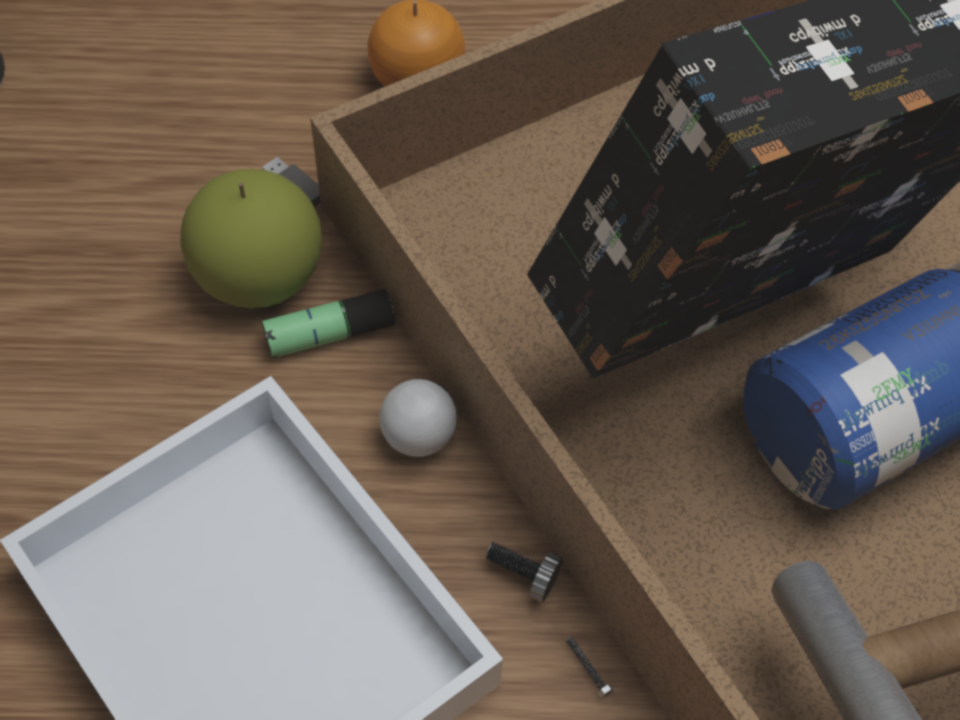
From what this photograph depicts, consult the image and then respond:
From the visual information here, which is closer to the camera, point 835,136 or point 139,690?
point 835,136

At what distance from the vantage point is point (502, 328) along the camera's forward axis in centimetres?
76.0

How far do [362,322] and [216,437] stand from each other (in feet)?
0.337

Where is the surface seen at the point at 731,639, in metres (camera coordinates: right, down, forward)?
(0.122, 0.135, 0.661)

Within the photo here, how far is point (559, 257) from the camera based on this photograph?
2.053ft

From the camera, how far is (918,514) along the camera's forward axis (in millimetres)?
700

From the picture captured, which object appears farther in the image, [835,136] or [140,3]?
[140,3]

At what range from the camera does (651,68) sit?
0.528m

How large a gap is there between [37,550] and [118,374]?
11.5 cm

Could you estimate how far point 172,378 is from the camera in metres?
0.742

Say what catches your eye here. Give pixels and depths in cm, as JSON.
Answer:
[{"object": "box", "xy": [756, 171], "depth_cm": 50.6}, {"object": "battery", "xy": [328, 323], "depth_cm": 74.0}]

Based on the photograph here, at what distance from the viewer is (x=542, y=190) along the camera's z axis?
0.815 meters

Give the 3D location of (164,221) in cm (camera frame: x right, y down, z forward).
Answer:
(-18.5, -8.1, 80.1)

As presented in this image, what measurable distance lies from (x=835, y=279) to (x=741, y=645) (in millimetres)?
234

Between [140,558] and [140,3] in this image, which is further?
[140,3]

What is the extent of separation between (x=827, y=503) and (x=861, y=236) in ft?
0.433

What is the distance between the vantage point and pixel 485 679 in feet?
2.063

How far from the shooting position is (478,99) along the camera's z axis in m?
0.799
